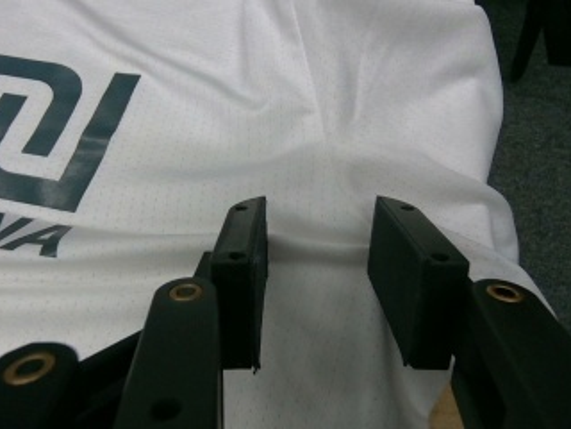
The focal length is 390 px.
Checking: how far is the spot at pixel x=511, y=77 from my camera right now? Roughly 1006 millimeters.
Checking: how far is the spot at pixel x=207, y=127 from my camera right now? Roughly 135 millimeters.
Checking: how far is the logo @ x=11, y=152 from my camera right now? Roughly 130 millimeters.
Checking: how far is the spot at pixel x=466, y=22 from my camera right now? Roughly 148 millimeters.
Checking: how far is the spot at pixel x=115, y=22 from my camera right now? Roughly 159 millimeters.
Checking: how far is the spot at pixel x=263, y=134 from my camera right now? Roughly 134 millimeters.
